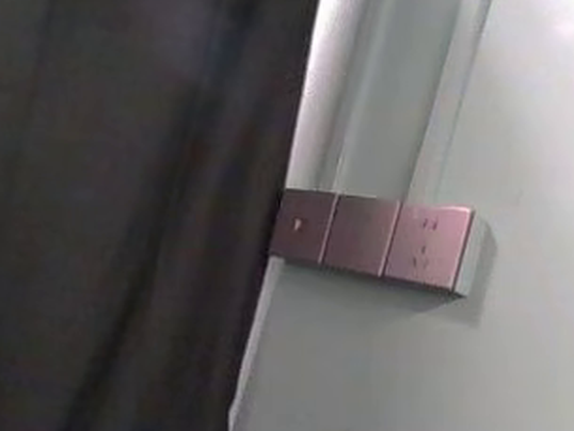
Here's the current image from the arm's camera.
Question: Is it the point at (x=320, y=38) or the point at (x=360, y=428) that's closer to the camera? Answer in a sentence.
Answer: The closer one is the point at (x=360, y=428).

Question: Now find how far the point at (x=228, y=87) is from the point at (x=471, y=96). Answer in a sentence.
Answer: I get 28.5 centimeters.

Question: How far does the point at (x=471, y=96) lie from the point of view of this shot? Tell me briefly.
Answer: Approximately 84.3 centimeters.

Question: Distance, the point at (x=320, y=38) to the point at (x=196, y=260)? Tell me briefly.
Answer: Around 31.8 centimeters, point to point.

Question: how far between the point at (x=360, y=428) and the point at (x=181, y=192)
Tell me briefly.
Answer: Roughly 35.0 centimeters.

Question: How far into the scene is the point at (x=181, y=192), counting from the camera? Tell me briefly.
Answer: 90.2 centimeters or so.

